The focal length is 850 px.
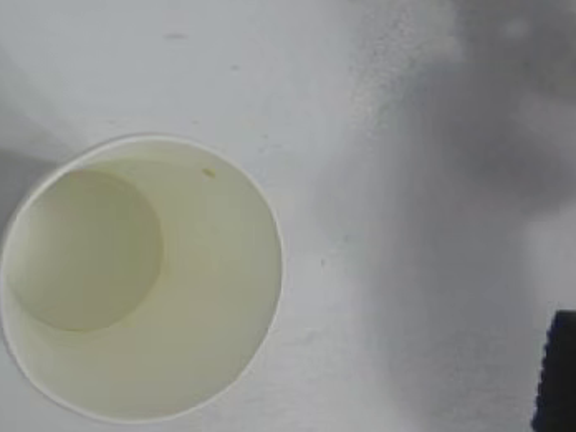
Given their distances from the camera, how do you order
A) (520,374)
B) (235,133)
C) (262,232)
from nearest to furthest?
(262,232) < (235,133) < (520,374)

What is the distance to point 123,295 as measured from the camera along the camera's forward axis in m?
0.270

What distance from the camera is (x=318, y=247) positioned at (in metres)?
0.303

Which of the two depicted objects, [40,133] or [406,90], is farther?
[406,90]

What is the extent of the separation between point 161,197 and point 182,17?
6.1 centimetres

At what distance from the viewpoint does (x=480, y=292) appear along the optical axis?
0.335 m

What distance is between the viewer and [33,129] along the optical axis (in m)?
0.256

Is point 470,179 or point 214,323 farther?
point 470,179

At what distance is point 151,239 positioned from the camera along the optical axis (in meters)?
0.273

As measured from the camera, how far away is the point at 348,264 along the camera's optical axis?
0.309 metres

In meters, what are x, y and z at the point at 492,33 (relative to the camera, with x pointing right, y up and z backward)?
(0.078, 0.070, -0.330)

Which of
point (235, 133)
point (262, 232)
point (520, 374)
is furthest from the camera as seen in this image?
point (520, 374)

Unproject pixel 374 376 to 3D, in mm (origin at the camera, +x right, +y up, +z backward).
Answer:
(31, -58, -317)

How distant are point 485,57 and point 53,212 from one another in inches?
6.84

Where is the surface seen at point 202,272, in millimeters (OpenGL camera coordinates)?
(-26, -17, -263)

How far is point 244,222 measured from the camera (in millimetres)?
238

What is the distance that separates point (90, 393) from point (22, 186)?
0.075 metres

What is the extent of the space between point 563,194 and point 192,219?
0.547 ft

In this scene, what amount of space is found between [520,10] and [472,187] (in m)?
0.072

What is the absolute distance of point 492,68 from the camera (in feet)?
1.086

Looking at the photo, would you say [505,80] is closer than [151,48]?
No

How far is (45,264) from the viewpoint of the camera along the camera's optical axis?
10.20 inches

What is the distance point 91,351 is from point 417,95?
150mm
